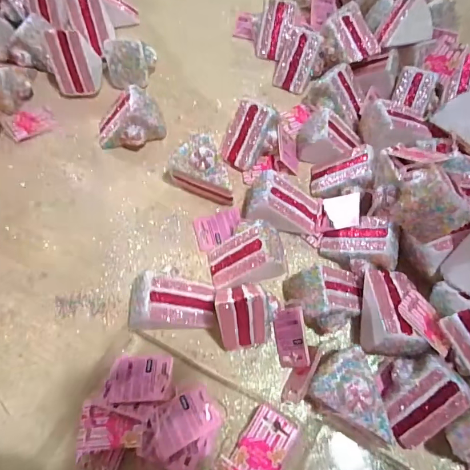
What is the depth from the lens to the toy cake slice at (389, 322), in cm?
39.3
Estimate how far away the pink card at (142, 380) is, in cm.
37.9
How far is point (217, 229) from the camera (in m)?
0.46
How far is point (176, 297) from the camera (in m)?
0.36
